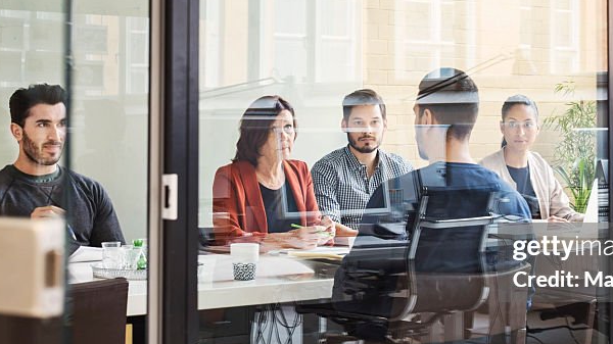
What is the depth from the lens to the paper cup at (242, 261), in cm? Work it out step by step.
Edges: (244, 242), (244, 280)
True size across the line of sight: about 8.5 cm
Size in the image = 280 - 242 = 38 px
Focal length: about 1140 px
Distance = focal length * true size / size in the image = 1140 * 8.5 / 38 = 255.0 cm
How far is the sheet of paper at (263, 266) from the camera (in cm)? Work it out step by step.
Edges: (199, 271), (313, 271)
True size across the line of sight: about 25.4 cm
Size in the image = 313 - 199 = 114 px
Distance = focal length * true size / size in the image = 1140 * 25.4 / 114 = 254.0 cm
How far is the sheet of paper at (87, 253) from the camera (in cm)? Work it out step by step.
Edges: (69, 257), (102, 256)
True size across the line of sight: about 7.4 cm
Size in the image = sqrt((102 - 69)^2 + (257 - 256)^2) = 33 px
Distance = focal length * true size / size in the image = 1140 * 7.4 / 33 = 255.6 cm
